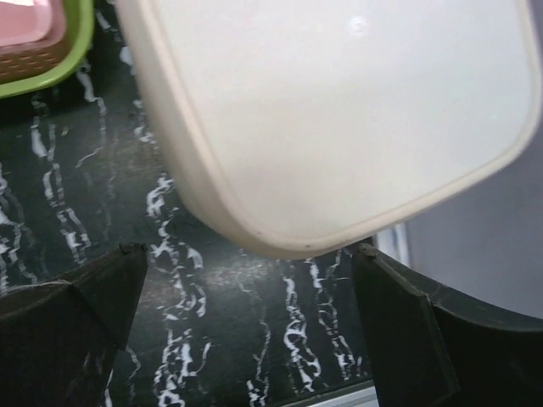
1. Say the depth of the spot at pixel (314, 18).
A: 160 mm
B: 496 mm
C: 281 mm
A
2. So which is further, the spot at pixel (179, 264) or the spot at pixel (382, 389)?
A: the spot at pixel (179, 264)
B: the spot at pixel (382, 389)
A
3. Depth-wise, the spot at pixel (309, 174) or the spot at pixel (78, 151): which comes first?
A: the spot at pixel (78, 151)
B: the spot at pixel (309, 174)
B
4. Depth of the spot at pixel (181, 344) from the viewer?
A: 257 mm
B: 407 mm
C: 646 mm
B
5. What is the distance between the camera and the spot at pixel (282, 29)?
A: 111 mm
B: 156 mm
B
